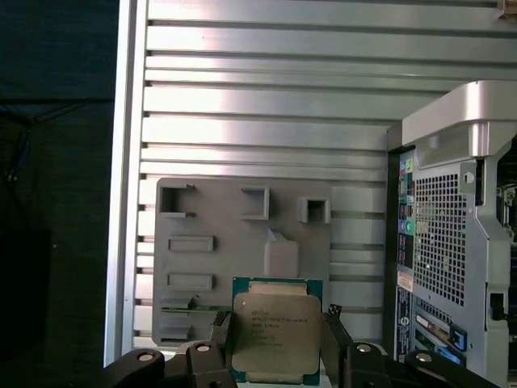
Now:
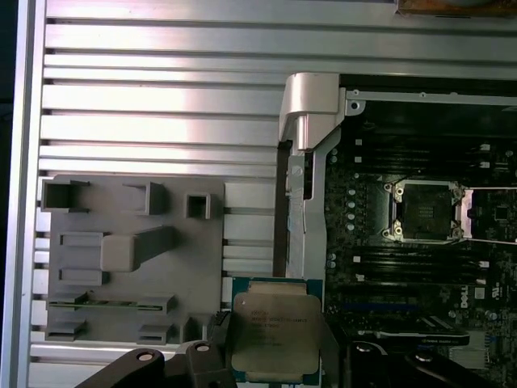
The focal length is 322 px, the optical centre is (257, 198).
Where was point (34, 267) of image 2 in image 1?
[136, 272]
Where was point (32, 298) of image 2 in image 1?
[135, 303]
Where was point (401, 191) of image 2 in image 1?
[512, 196]
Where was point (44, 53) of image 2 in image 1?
[146, 55]
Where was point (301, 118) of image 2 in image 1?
[476, 125]
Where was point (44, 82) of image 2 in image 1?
[145, 84]
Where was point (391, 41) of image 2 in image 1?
[494, 46]
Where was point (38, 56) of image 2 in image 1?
[139, 58]
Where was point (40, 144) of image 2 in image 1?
[142, 147]
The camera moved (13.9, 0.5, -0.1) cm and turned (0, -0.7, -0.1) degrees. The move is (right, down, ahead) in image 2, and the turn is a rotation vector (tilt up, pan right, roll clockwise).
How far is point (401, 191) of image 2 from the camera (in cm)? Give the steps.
In image 1: (512, 196)
Lens distortion: small
With the camera's turn undone = (512, 196) rotated by (0, 0.7, 0.1) degrees = (518, 196)
Parallax in x = 518 − 401 = 117 px
Pixels from centre = 518 − 257 = 261 px
Depth = (focal length × move right − pixels from centre × move ahead) / parallax = (322 × 13.9 − 261 × (-0.1)) / 117 = (4475.8 − (-26.1)) / 117 = 4501.9 / 117 = 38.5 cm
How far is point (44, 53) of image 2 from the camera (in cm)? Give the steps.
In image 1: (146, 55)
Lens distortion: small
With the camera's turn undone = (146, 55) rotated by (0, 0.7, 0.1) degrees = (151, 55)
Parallax in x = 151 − 44 = 107 px
Pixels from centre = 151 − 257 = -106 px
Depth = (focal length × move right − pixels from centre × move ahead) / parallax = (322 × 13.9 − (-106) × (-0.1)) / 107 = (4475.8 − 10.6) / 107 = 4465.2 / 107 = 41.7 cm
